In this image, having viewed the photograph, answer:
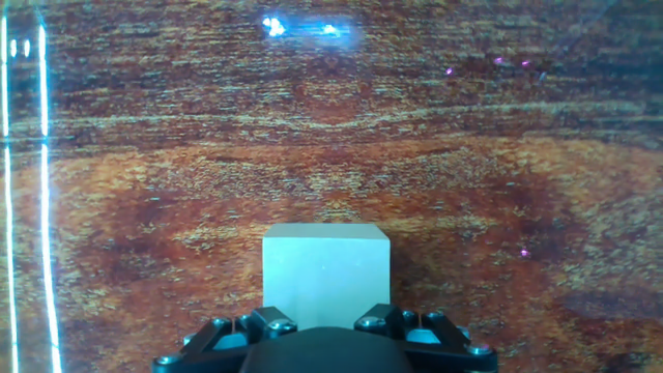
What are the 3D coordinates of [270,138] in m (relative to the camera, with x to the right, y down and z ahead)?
(-0.038, -0.026, 0.277)

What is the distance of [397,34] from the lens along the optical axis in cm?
28.2

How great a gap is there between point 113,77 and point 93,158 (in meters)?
0.048

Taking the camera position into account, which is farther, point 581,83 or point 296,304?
point 581,83

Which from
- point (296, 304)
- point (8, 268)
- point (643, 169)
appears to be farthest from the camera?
point (643, 169)

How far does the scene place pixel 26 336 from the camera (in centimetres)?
26.5

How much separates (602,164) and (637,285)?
2.98 inches

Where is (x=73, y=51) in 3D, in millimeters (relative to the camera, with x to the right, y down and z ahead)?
(-151, -75, 271)

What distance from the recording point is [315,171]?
0.909 feet

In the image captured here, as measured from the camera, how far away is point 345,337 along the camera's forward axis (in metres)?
0.120

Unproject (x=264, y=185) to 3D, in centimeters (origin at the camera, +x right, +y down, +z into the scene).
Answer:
(-4.1, 0.2, 27.5)

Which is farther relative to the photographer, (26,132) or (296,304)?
(26,132)

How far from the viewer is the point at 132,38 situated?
0.901ft

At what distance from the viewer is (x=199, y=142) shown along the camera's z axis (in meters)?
0.274

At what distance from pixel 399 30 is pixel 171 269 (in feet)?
0.639

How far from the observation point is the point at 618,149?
286 millimetres

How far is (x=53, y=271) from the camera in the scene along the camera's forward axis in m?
0.267

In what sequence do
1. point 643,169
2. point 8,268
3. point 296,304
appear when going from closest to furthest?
point 296,304 → point 8,268 → point 643,169

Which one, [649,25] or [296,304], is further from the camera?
[649,25]

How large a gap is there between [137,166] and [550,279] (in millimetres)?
251

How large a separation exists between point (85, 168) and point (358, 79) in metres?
0.167

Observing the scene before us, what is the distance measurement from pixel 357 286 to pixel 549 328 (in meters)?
0.163

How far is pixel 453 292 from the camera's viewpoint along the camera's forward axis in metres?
0.277
